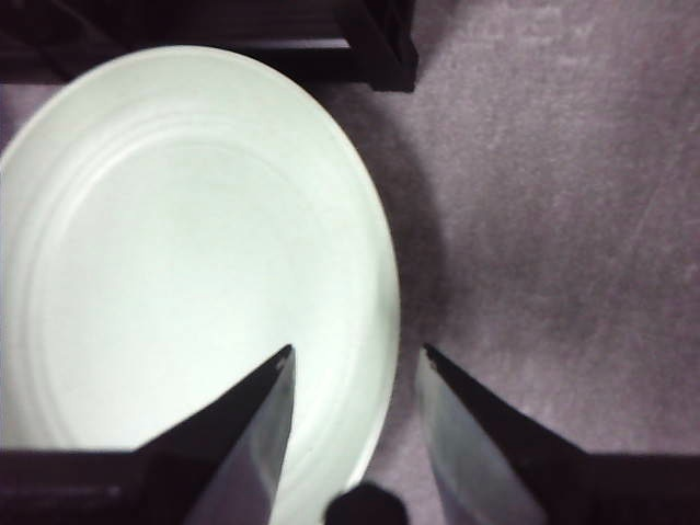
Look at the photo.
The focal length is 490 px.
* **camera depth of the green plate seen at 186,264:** 20.9 cm
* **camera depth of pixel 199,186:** 20.8 cm
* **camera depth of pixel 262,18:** 19.7 cm
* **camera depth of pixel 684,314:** 14.6 cm
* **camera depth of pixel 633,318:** 15.0 cm
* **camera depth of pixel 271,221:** 19.4 cm
